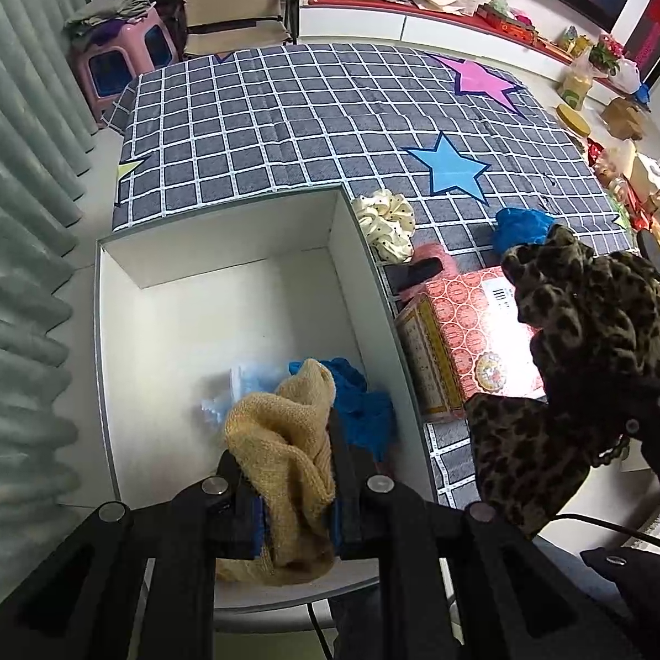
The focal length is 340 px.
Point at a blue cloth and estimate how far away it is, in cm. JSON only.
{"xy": [365, 412], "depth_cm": 23.6}
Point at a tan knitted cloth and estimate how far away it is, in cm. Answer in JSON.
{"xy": [276, 435], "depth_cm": 9.0}
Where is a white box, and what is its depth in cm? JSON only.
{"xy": [270, 278], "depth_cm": 32.7}
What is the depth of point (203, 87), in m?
0.415
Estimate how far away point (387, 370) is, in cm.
23.6
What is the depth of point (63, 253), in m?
0.907
